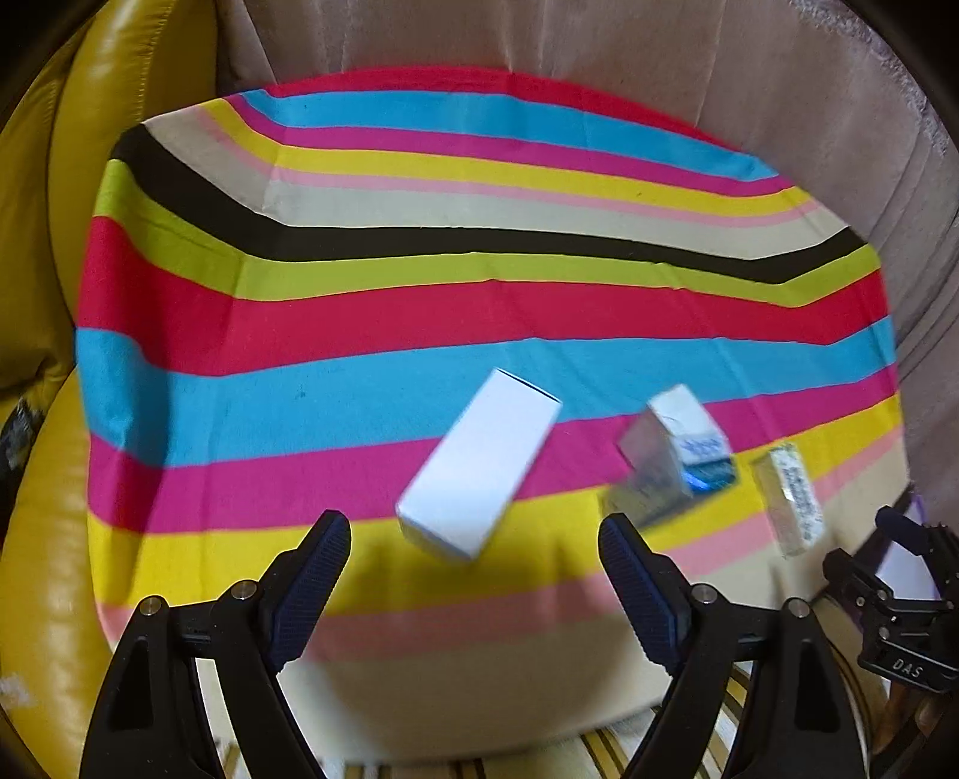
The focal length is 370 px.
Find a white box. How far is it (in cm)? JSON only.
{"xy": [474, 471], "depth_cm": 14.4}
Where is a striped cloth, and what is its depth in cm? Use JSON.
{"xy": [314, 263], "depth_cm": 25.9}
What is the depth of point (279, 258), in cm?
25.2
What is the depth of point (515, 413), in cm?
15.9
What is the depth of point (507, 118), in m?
0.353
